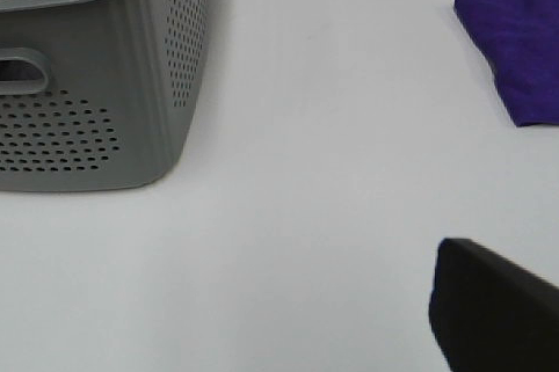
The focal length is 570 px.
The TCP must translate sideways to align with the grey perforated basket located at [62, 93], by 7.5 centimetres left.
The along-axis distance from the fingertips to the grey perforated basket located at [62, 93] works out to 21.9 centimetres.
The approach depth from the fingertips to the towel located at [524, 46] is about 35.0 centimetres.
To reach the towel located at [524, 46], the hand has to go right.
